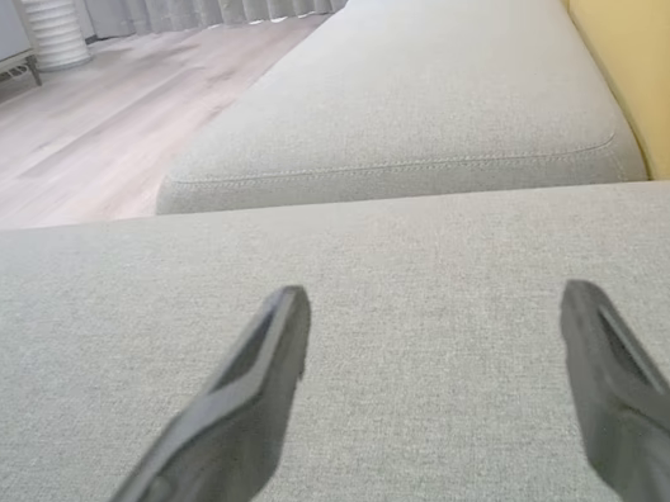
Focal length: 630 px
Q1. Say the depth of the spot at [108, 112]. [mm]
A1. 2470 millimeters.

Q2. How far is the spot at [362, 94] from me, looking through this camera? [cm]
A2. 78.0 centimeters.

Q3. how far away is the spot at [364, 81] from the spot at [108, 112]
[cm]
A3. 189.6 centimeters.

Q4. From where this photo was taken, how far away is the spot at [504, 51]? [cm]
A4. 87.4 centimeters.

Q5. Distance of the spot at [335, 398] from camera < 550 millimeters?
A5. Yep.

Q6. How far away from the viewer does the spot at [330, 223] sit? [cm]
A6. 46.7 centimeters.

